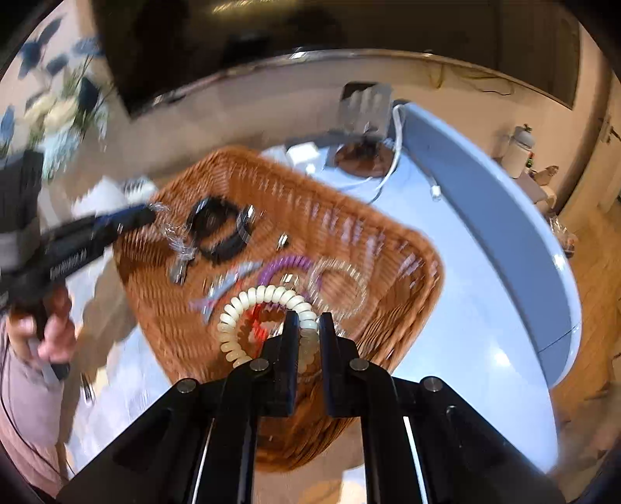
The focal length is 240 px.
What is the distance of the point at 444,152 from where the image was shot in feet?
0.80

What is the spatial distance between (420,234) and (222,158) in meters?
0.25

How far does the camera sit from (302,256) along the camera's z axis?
0.21 metres

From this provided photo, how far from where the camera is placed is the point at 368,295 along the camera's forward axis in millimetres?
191

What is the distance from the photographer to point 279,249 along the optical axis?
23.3 cm

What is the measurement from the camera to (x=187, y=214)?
0.884 feet

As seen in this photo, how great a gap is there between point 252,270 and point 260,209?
0.09 meters

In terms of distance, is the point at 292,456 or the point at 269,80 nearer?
the point at 292,456

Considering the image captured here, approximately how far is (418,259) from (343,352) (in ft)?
0.33

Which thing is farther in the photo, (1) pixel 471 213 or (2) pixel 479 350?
(1) pixel 471 213

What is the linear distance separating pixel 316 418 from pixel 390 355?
54 millimetres

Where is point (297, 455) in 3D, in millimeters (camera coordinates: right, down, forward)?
(-6, 103, 92)

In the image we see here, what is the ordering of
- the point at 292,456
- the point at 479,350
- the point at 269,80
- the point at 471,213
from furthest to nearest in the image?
the point at 269,80 > the point at 471,213 > the point at 479,350 > the point at 292,456

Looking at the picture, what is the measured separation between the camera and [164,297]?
18.9 cm

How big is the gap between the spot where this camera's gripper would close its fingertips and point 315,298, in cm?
5.5

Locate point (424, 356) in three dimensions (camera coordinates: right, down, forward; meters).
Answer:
(0.097, 0.084, 0.172)

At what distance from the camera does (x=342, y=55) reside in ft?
0.65

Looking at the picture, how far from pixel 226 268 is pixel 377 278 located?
14.0cm

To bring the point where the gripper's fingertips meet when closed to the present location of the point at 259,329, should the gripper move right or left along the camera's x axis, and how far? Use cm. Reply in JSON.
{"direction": "left", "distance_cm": 4.0}

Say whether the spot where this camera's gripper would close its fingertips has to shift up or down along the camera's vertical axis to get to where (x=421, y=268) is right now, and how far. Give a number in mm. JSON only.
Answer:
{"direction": "up", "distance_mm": 29}

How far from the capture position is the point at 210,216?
232mm

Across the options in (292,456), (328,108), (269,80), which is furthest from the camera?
(328,108)

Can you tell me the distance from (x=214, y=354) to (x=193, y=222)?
130 millimetres

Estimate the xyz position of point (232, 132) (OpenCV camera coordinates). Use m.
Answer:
(-0.130, -0.212, 0.349)

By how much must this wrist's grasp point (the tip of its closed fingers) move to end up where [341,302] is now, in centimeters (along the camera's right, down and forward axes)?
(2.4, -0.1, 5.8)

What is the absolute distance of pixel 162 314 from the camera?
16.6cm

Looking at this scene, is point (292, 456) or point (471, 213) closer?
point (292, 456)
